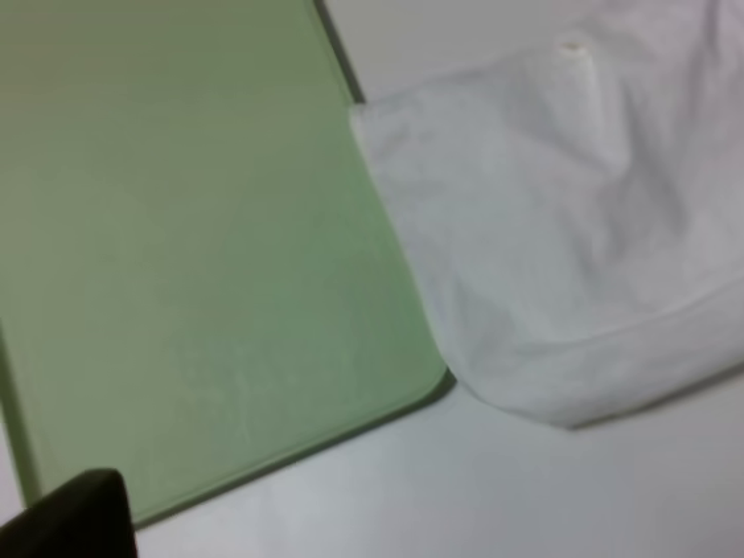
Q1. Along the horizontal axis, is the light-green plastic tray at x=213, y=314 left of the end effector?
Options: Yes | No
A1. Yes

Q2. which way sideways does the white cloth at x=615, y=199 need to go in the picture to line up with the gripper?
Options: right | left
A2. left

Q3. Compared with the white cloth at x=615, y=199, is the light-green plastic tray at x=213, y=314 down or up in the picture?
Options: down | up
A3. down

